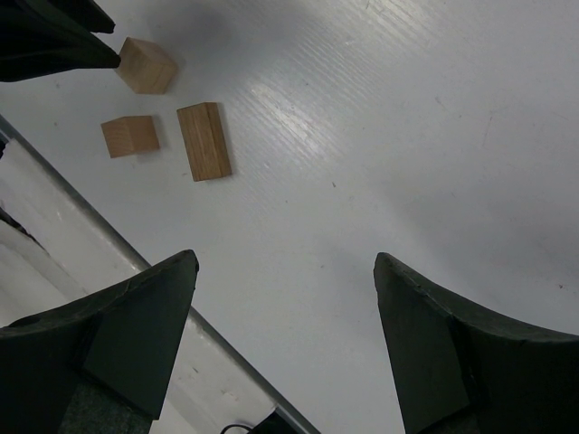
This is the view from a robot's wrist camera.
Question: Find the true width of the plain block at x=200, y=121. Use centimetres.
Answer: 3.2

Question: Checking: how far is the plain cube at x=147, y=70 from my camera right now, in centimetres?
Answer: 26.6

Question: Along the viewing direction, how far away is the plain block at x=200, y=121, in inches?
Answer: 10.9

